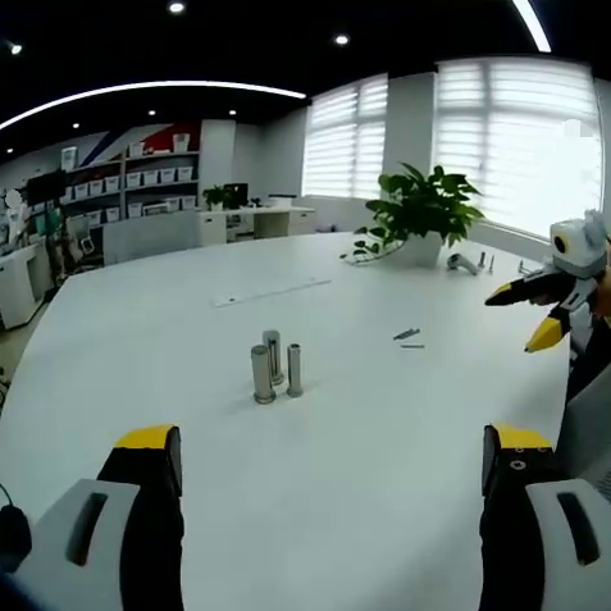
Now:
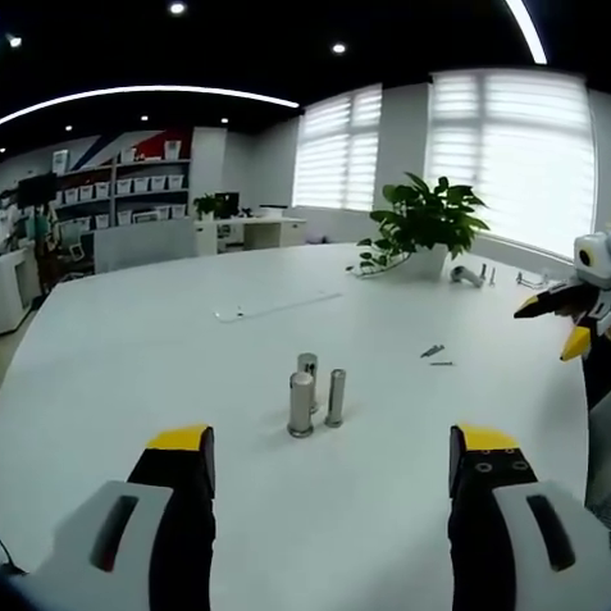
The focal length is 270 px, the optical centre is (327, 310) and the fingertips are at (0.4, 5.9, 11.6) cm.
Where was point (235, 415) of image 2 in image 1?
[212, 386]
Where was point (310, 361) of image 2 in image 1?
[272, 337]
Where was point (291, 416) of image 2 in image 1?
[255, 385]
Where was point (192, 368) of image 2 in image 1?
[183, 348]
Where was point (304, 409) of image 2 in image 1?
[265, 378]
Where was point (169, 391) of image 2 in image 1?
[162, 369]
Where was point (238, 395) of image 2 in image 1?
[218, 369]
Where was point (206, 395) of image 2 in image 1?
[195, 375]
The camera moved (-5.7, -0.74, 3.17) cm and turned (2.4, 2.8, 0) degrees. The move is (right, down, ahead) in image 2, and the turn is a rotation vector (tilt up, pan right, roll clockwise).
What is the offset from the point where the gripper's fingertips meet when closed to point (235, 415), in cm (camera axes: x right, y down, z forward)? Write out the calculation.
Match in image 1: (212, 386)
Lens distortion: too large to triangulate
Depth by eye ≈ 25.2 cm
Right of the camera ≈ -9.6 cm
Down from the camera ≈ 10.8 cm
Offset = (right, down, depth) - fingertips = (-9.6, 10.8, 25.2) - (0.4, 5.9, 11.6) = (-10.0, 4.9, 13.6) cm
Between the fingers? no
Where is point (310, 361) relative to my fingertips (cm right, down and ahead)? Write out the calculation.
Match in image 1: (272, 337)
Lens distortion: small
Corrected for the turn = (272, 337) rotated by (-2.4, -2.8, 0) degrees = (258, 349)
Parallax in x = 258 - 310 = -52 px
Pixels from centre = 258 - 327 = -69 px
Depth = (focal length · move right - pixels from centre · move ahead) / parallax = (270 · (-5.7) - (-69) · 3.17) / (-52) = (-1539 - (-218.73)) / (-52) = -1320.27 / (-52) = 25.4 cm
Right of the camera = (x - centre x) · depth / focal length = (310 - 327) · 25.4 / 270 = -1.6 cm
Down from the camera = (y - centre y) · depth / focal length = (361 - 310) · 25.4 / 270 = 4.8 cm
Offset = (right, down, depth) - fingertips = (-1.6, 4.8, 25.4) - (0.4, 5.9, 11.6) = (-2.0, -1.1, 13.8) cm
Between the fingers? no
